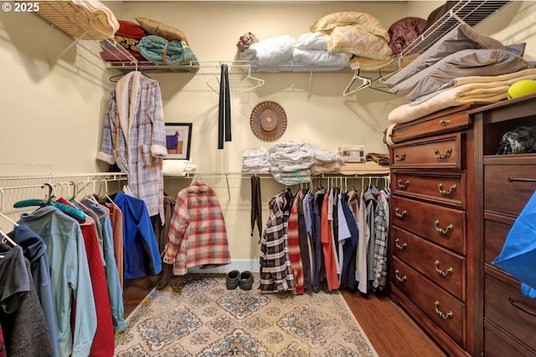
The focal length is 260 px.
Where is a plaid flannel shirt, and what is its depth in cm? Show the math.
Position in the image: (197, 231)
Edge pixels: (185, 273), (200, 182)
Size in pixels = √((200 − 185)² + (273 − 182)²) = 92 px
True size ≈ 74.6 cm
Depth = focal length × true size ÷ size in pixels = 260 × 74.6 ÷ 92 = 210.8 cm
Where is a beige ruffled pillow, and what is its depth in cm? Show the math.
Position in the image: (351, 20)
Edge pixels: (313, 23), (384, 26)
Size in pixels = √((384 − 313)² + (26 − 23)²) = 71 px
True size ≈ 53.8 cm
Depth = focal length × true size ÷ size in pixels = 260 × 53.8 ÷ 71 = 197.0 cm
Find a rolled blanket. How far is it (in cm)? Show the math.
Position in the image: (165, 51)
Edge pixels: (137, 45), (197, 58)
Size in pixels = √((197 − 137)² + (58 − 45)²) = 61 px
True size ≈ 46.6 cm
Depth = focal length × true size ÷ size in pixels = 260 × 46.6 ÷ 61 = 198.6 cm
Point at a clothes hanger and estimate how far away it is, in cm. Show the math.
Position in the image: (50, 203)
Edge pixels: (15, 202), (85, 213)
Size in pixels = √((85 − 15)² + (213 − 202)²) = 71 px
True size ≈ 35.1 cm
Depth = focal length × true size ÷ size in pixels = 260 × 35.1 ÷ 71 = 128.5 cm
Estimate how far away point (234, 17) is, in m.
2.29
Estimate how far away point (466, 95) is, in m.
1.31
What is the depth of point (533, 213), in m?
0.91
